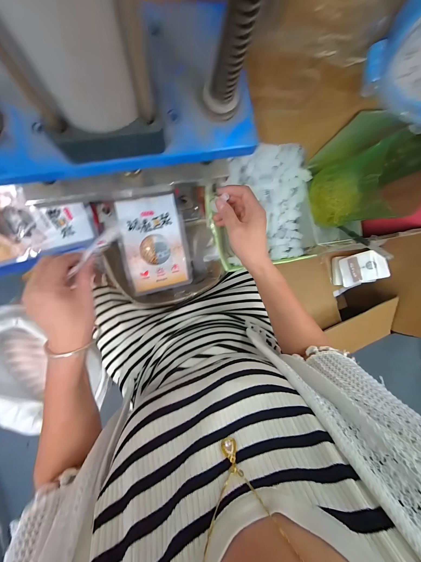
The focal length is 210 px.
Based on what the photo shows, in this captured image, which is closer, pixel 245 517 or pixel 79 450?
pixel 245 517

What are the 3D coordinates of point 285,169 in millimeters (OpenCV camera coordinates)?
(132, -197, 371)

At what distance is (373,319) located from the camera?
100.9cm

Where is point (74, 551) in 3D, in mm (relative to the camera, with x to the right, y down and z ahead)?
(-105, 210, 163)

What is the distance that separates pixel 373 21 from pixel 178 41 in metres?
0.156

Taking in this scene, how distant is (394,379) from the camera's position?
116.4 centimetres

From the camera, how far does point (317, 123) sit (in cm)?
27.0

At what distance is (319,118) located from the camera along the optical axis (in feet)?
0.859

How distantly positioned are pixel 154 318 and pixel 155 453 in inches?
12.99

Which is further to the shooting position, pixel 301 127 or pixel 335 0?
pixel 301 127

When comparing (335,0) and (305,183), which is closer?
(335,0)

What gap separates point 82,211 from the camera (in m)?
0.350

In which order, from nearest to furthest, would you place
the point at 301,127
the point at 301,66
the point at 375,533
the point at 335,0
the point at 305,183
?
the point at 375,533 → the point at 335,0 → the point at 301,66 → the point at 301,127 → the point at 305,183

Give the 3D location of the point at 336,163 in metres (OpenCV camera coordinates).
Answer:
(0.212, -0.197, 0.353)

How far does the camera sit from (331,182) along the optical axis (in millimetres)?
372

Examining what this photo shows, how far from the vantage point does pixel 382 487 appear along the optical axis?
15.0 centimetres

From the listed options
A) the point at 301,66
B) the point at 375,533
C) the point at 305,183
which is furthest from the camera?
the point at 305,183

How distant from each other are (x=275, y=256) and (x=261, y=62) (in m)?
0.273

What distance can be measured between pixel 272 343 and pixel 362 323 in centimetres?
88.5

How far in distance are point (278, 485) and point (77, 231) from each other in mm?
425

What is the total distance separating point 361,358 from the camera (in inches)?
46.32

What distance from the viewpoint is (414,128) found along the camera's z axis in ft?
0.659
